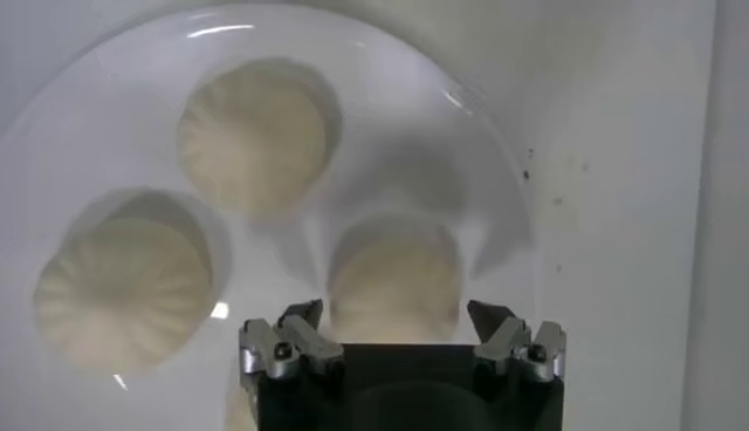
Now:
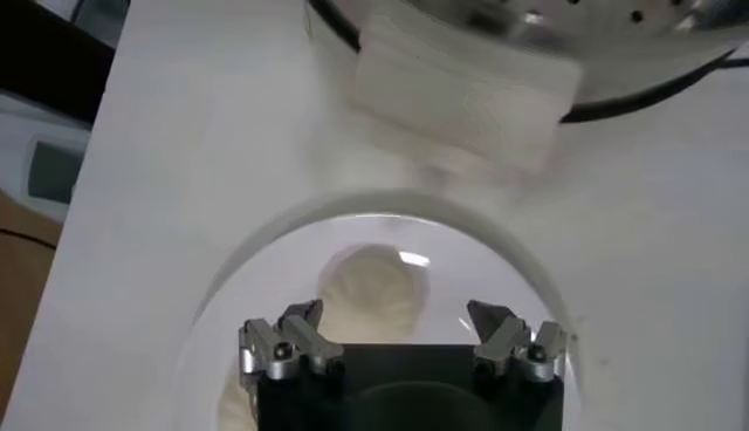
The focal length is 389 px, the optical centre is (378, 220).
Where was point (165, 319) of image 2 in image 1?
out of view
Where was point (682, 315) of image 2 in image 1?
[644, 144]
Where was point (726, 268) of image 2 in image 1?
[688, 87]
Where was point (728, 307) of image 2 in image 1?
[689, 131]
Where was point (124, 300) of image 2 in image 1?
out of view
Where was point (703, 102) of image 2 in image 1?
out of view
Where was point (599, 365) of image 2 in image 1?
[557, 208]
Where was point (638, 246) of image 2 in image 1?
[596, 64]
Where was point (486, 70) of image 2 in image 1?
out of view
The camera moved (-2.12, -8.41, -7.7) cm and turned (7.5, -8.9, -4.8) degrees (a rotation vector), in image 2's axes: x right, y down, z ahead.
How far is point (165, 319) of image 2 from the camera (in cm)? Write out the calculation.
In image 1: out of view, so can't triangulate
Depth by eye ≈ 32.1 cm
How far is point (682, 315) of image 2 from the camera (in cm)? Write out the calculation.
In image 1: (644, 144)
Lens distortion: small
Without the rotation = (644, 144) rotated by (-7.5, 8.9, 4.8) degrees = (743, 217)
Disparity in y = 217 - 315 = -98 px
Pixels from centre = 217 - 220 = -3 px
Depth = (focal length * move down - pixels from centre * move ahead) / disparity = (389 * (-8.41) - (-3) * (-7.7)) / (-98) = (-3271.49 - 23.1) / (-98) = -3294.59 / (-98) = 33.6 cm
